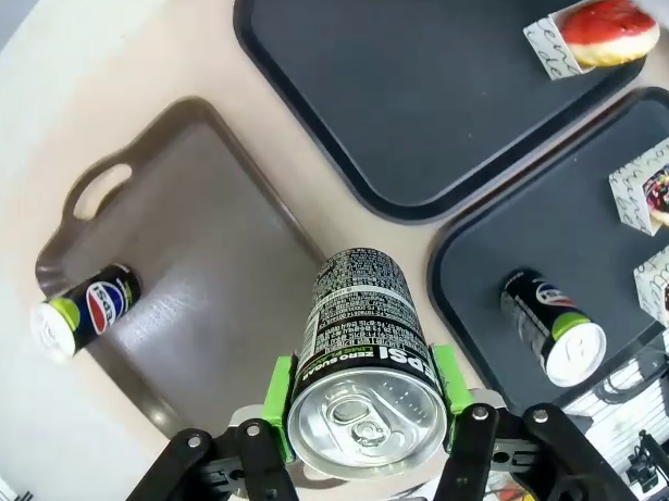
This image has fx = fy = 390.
How far off is the surface at (101, 270) from the surface at (151, 203)? 81 mm.
Give me the depth of the surface at (106, 420). 439 mm.
Of the held can and the surface at (143, 324), which sits deeper in the scene? The surface at (143, 324).
